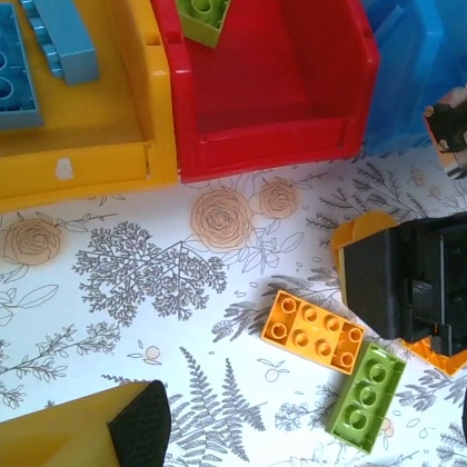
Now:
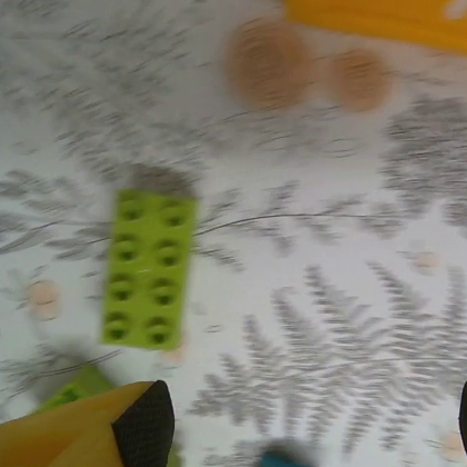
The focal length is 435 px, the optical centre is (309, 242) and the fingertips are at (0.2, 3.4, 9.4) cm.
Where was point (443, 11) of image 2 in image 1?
[58, 177]
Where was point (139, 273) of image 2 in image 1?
out of view
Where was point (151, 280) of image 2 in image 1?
out of view
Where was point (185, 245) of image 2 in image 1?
out of view
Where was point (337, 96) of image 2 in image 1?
[18, 258]
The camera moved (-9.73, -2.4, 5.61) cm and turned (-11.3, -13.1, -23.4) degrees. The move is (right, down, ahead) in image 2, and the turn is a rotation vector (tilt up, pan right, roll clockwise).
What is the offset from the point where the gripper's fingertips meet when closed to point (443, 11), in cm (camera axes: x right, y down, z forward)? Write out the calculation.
In image 1: (58, 177)
Lens distortion: small
Corrected for the turn = (58, 177) rotated by (11.3, 13.1, 23.4) degrees = (223, 23)
Parallax in x = 223 - 443 = -220 px
Pixels from centre = 223 - 309 = -86 px
Depth = (focal length × move right - pixels from centre × move ahead) / parallax = (435 × (-9.73) - (-86) × 5.61) / (-220) = (-4232.55 - (-482.46)) / (-220) = -3750.09 / (-220) = 17.0 cm
Right of the camera = (x - centre x) × depth / focal length = (443 - 309) × 17.0 / 435 = 5.2 cm
Down from the camera = (y - centre y) × depth / focal length = (11 - 242) × 17.0 / 435 = -9.0 cm
Offset = (right, down, depth) - fingertips = (5.2, -9.0, 17.0) - (0.2, 3.4, 9.4) = (5.0, -12.4, 7.6) cm
Would closing now pinch that exact spot? no
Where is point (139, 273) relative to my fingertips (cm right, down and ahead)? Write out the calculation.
In image 1: out of view, so can't triangulate
Depth by eye ≈ 17.2 cm
Right of the camera = (x - centre x) × depth / focal length = (139 - 309) × 17.2 / 435 = -6.7 cm
Down from the camera = (y - centre y) × depth / focal length = (273 - 242) × 17.2 / 435 = 1.2 cm
Offset = (right, down, depth) - fingertips = (-6.7, 1.2, 17.2) - (0.2, 3.4, 9.4) = (-6.9, -2.2, 7.8) cm
Would closing now pinch that exact spot? no
